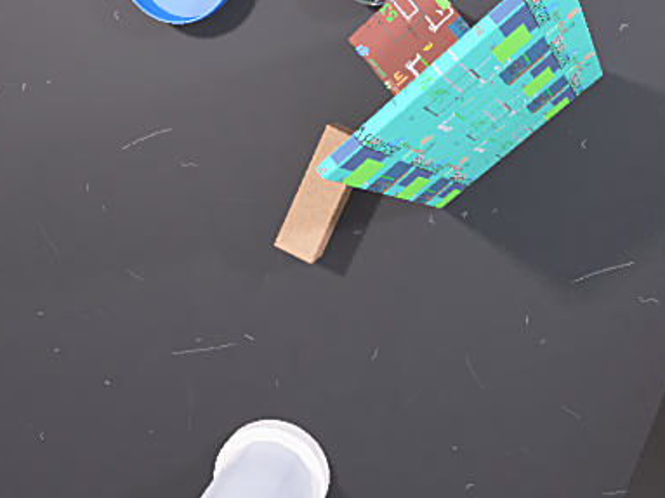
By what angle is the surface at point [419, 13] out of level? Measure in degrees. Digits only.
0
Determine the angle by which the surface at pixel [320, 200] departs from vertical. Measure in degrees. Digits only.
90
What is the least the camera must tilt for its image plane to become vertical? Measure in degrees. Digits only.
74
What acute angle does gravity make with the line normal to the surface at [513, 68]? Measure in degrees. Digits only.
76
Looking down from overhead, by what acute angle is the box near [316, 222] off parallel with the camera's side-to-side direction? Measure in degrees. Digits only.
65
